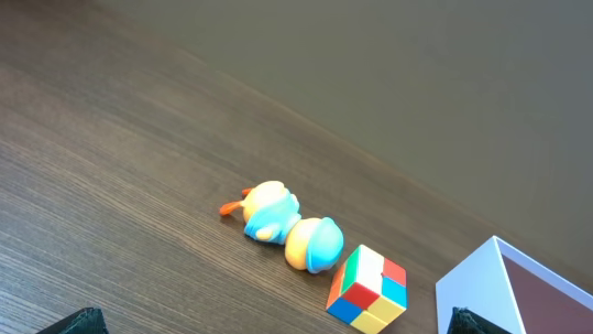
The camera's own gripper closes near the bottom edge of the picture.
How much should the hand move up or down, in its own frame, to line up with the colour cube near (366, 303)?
Shift 14.0 centimeters down.
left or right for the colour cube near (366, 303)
Looks like right.
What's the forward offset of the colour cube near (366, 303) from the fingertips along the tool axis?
16.1 centimeters.
